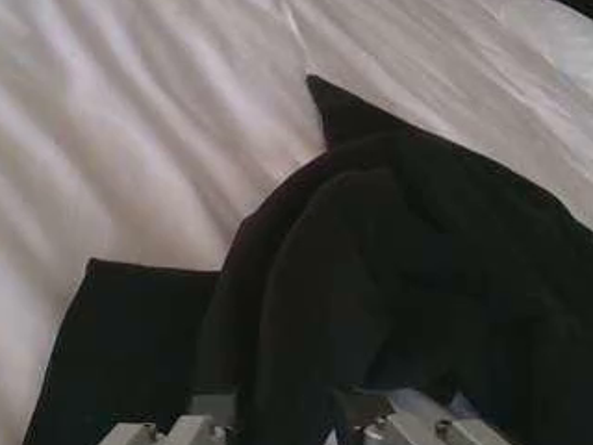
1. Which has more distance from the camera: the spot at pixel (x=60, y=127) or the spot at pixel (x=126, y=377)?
spot at pixel (x=60, y=127)
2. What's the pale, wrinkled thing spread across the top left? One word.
Sheet
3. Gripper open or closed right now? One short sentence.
The gripper is open, with a gap between its two fingers.
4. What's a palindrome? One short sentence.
A palindrome is a word or phrase that reads the same forwards and backwards.
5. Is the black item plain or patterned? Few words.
Plain, no visible pattern
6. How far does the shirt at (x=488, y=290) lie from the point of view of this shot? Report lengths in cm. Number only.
36.8
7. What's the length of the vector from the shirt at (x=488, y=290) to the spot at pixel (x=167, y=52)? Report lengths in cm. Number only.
28.0
